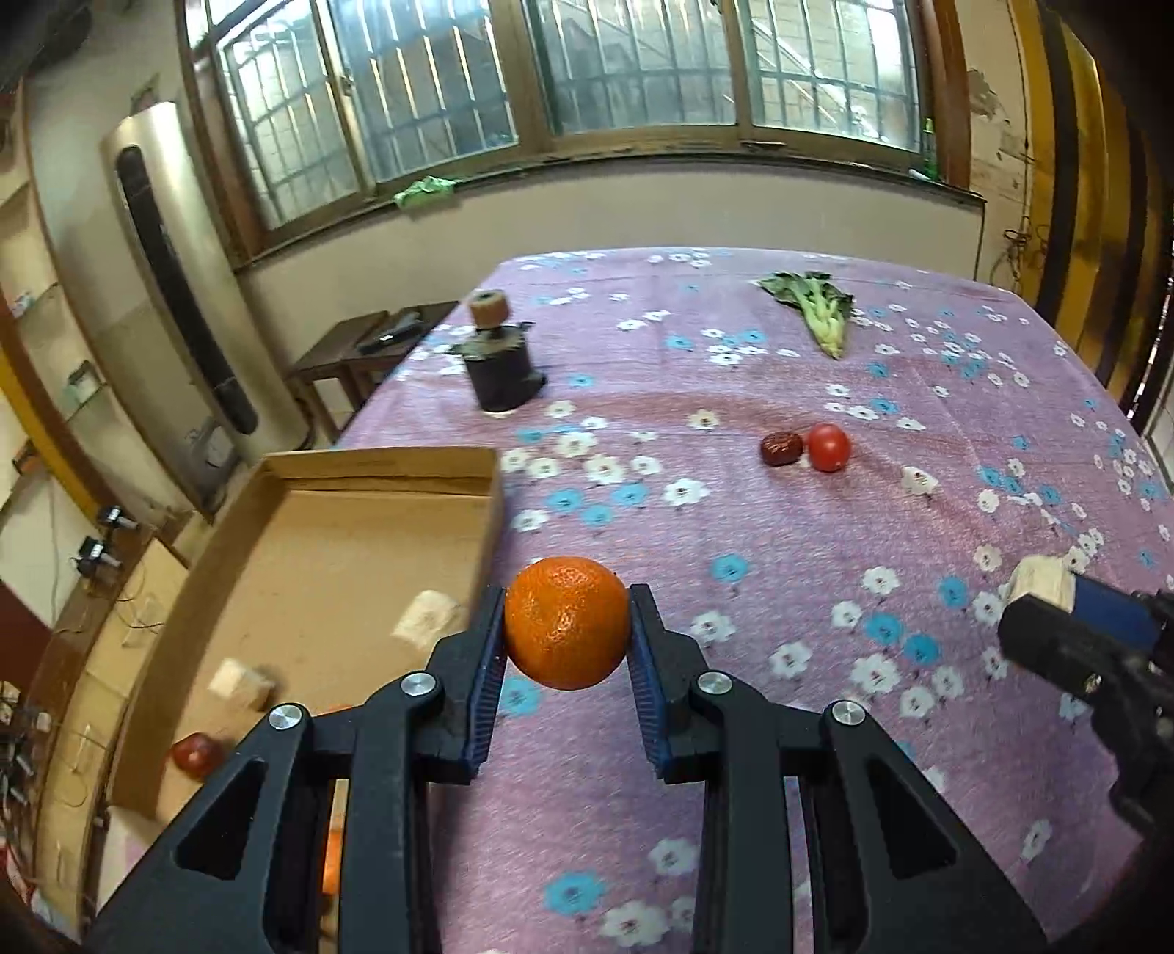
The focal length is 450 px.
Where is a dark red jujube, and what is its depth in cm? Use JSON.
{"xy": [780, 448], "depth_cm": 26.6}
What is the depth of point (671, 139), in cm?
102.2
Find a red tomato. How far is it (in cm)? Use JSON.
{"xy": [830, 447], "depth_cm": 24.8}
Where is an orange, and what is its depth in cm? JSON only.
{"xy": [567, 622], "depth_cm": 9.8}
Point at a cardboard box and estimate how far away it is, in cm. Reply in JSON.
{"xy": [353, 529], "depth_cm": 28.6}
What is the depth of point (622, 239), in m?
1.167
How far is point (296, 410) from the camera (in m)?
1.750
